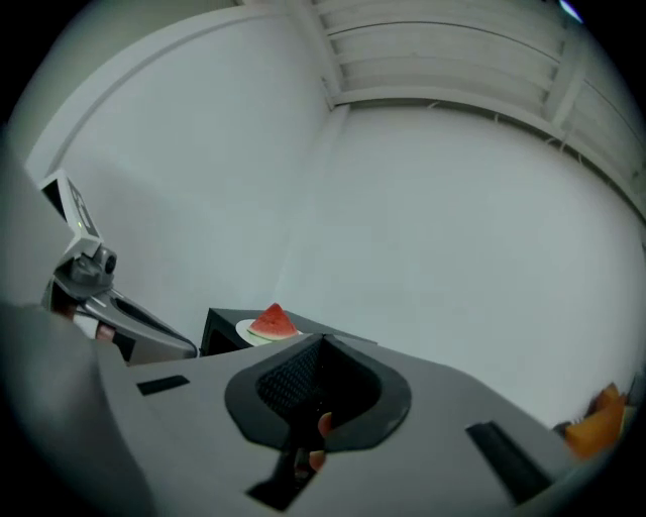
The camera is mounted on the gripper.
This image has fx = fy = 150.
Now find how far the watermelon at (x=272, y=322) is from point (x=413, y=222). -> ~66.3 centimeters
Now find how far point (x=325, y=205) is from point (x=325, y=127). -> ~75.5 centimeters
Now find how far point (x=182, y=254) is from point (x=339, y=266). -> ~62.7 centimeters
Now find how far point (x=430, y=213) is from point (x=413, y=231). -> ~13.0 centimeters
